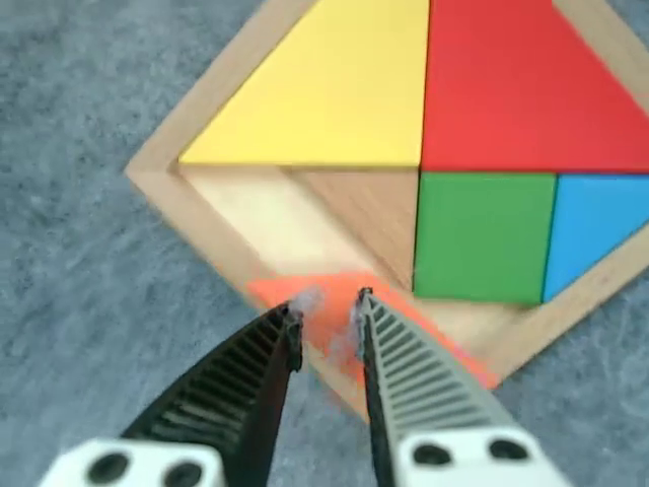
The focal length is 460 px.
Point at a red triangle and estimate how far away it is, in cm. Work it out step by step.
Position in the image: (521, 98)
Endpoints: (427, 84), (622, 86)
Span in the image = sqrt((622 - 427)^2 + (86 - 84)^2) = 195 px
Real span: about 4.6 cm
Depth = focal length * real span / span in the image = 460 * 4.6 / 195 = 10.9 cm
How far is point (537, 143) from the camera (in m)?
0.115
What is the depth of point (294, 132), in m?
0.122
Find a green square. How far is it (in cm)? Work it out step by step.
Position in the image: (483, 222)
Endpoints: (417, 231), (549, 239)
Span in the image = sqrt((549 - 417)^2 + (239 - 231)^2) = 132 px
Real span: about 3.4 cm
Depth = focal length * real span / span in the image = 460 * 3.4 / 132 = 11.8 cm
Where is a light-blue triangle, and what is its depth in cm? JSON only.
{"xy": [600, 210], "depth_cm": 11.7}
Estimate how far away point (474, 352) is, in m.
0.132
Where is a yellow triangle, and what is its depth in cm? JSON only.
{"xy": [335, 98], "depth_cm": 11.9}
